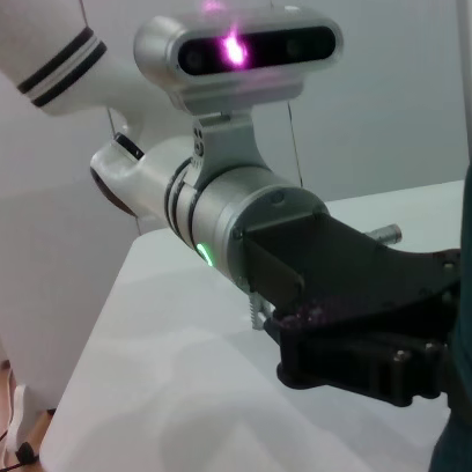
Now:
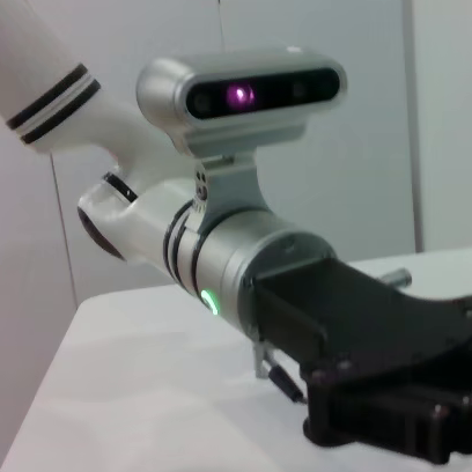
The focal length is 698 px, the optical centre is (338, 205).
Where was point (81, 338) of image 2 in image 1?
[124, 277]
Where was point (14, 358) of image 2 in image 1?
[83, 286]
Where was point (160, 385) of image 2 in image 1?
[195, 324]
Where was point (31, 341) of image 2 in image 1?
[98, 271]
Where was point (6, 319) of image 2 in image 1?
[72, 251]
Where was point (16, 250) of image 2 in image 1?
[76, 185]
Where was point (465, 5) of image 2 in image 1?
out of view
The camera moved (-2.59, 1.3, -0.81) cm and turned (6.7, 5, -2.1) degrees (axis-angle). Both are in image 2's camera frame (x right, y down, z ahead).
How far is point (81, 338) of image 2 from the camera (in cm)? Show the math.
Match in image 1: (124, 277)
Lens distortion: small
Without the rotation = (124, 277) rotated by (-6.7, -5, 2.1) degrees = (46, 355)
Disparity in x = 46 - 81 = -35 px
Pixels from centre = 46 - 338 = -292 px
Depth = (focal length * move right - pixels from centre * move ahead) / disparity = (698 * (-2.59) - (-292) * (-0.81)) / (-35) = (-1807.82 - 236.52) / (-35) = -2044.34 / (-35) = 58.4 cm
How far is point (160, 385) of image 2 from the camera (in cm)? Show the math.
Match in image 1: (195, 324)
Lens distortion: small
Without the rotation = (195, 324) rotated by (-6.7, -5, 2.1) degrees = (119, 407)
Disparity in x = 119 - 160 = -41 px
Pixels from centre = 119 - 338 = -219 px
Depth = (focal length * move right - pixels from centre * move ahead) / disparity = (698 * (-2.59) - (-219) * (-0.81)) / (-41) = (-1807.82 - 177.39) / (-41) = -1985.21 / (-41) = 48.4 cm
